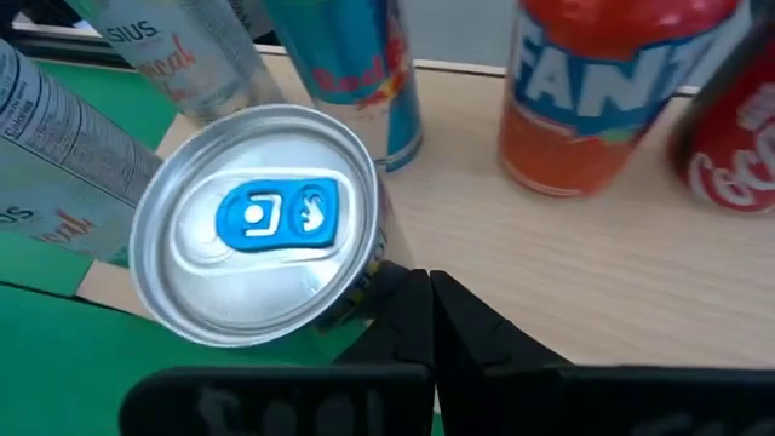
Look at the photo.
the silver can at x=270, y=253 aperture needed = 6.2 centimeters
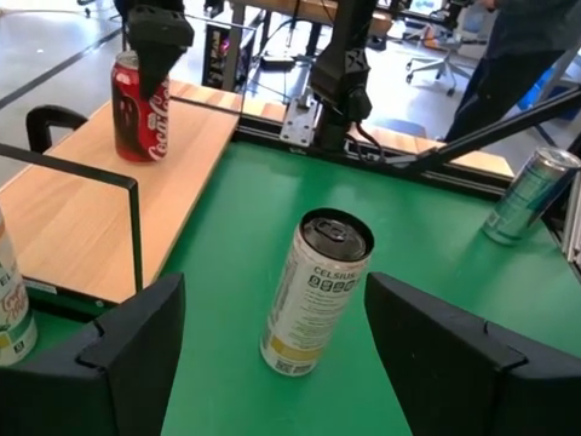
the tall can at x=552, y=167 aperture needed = 5.4 centimeters
